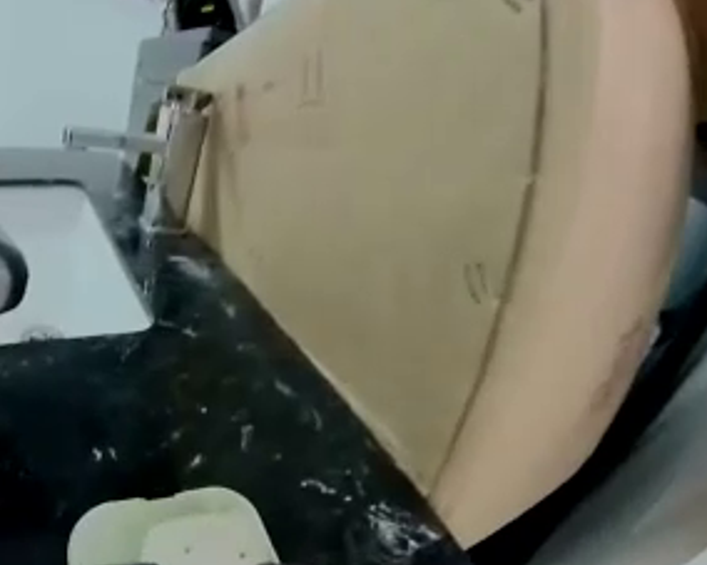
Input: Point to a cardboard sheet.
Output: [466, 168]
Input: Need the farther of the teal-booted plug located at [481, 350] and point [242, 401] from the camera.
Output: No teal-booted plug in this image.
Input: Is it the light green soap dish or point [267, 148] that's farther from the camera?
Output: Point [267, 148].
